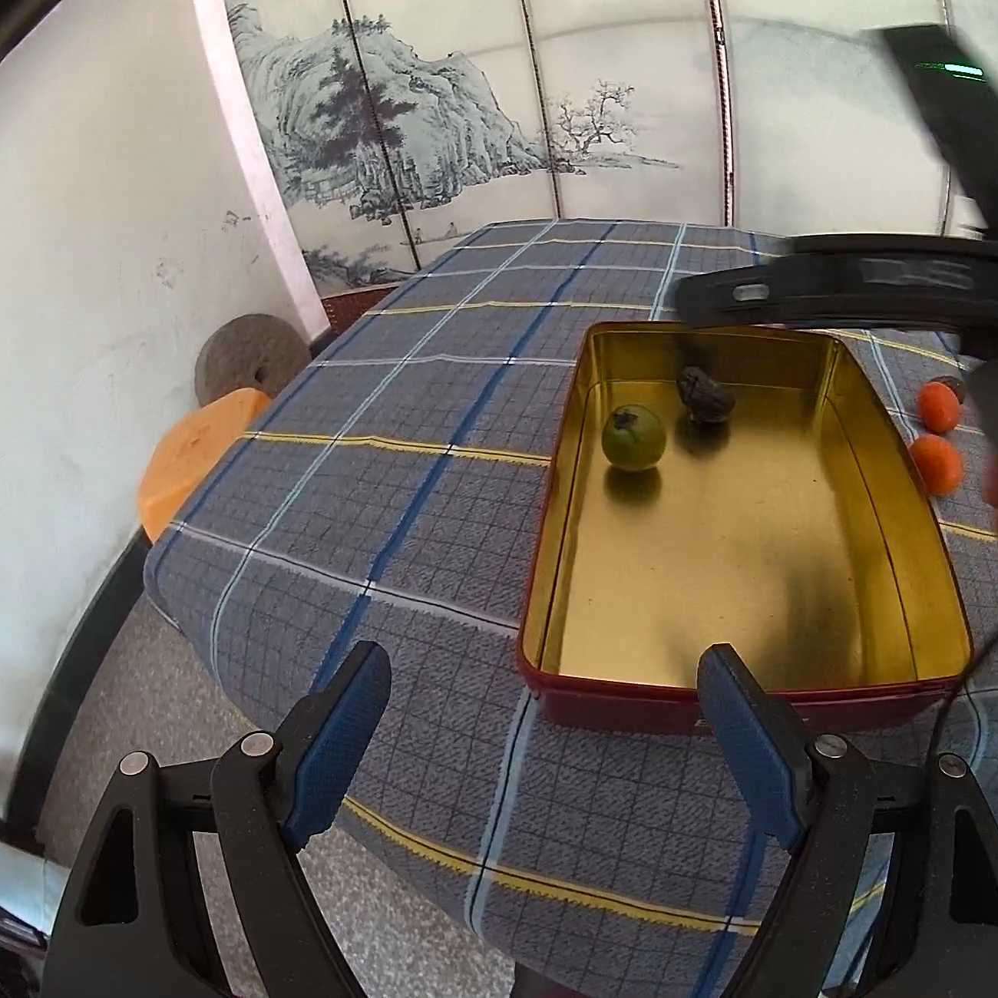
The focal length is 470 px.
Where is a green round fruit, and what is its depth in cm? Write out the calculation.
Pixel: (632, 436)
Edge pixels: (634, 404), (634, 473)
Span in the image = 473 − 404 = 69 px
True span ≈ 3.7 cm
Depth = focal length × true span ÷ span in the image = 470 × 3.7 ÷ 69 = 25.2 cm
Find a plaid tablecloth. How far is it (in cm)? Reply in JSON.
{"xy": [425, 431], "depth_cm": 31.8}
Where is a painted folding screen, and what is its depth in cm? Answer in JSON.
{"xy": [464, 131], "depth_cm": 93.6}
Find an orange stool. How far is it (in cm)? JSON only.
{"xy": [195, 454], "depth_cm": 67.2}
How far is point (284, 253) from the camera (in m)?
1.350
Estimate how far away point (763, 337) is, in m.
0.265
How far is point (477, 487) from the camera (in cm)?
27.3
